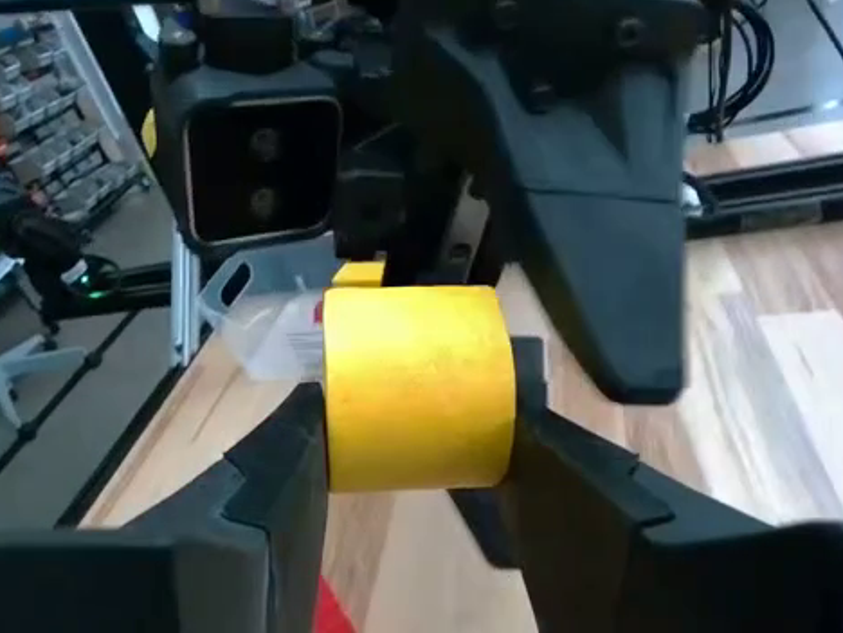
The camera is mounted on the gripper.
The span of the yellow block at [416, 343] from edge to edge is 3 cm.
